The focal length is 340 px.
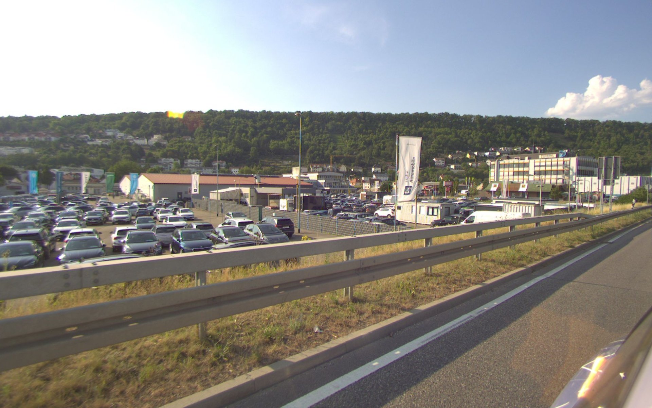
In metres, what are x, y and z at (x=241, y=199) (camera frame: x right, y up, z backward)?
(-14.34, 0.16, -60.63)

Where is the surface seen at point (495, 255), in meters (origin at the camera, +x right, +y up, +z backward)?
(3.82, -1.16, -7.39)

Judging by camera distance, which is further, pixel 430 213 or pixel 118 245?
pixel 430 213

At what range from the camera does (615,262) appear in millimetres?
7586

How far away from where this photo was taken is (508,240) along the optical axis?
7.21 meters

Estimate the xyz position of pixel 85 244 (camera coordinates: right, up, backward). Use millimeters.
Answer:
(-12783, -2300, -18239)

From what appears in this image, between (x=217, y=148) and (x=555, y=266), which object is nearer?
(x=555, y=266)

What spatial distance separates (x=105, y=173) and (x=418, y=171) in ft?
215

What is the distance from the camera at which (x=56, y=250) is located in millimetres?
22325

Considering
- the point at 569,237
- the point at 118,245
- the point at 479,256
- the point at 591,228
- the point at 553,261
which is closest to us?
the point at 479,256

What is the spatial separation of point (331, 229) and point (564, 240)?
23.0 meters

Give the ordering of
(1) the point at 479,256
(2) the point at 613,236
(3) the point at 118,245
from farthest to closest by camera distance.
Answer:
1. (3) the point at 118,245
2. (2) the point at 613,236
3. (1) the point at 479,256

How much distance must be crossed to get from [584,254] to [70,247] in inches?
839

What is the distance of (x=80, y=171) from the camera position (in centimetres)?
6418

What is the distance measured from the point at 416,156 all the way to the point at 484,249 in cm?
1565

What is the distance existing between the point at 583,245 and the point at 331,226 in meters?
23.6

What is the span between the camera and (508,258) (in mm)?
7151

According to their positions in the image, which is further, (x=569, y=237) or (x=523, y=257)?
(x=569, y=237)

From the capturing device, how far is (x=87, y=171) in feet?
210

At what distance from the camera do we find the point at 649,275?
6.33m

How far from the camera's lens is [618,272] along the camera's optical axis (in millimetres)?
6577

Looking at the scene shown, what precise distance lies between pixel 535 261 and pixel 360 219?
80.1 feet

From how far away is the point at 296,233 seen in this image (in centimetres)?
2877
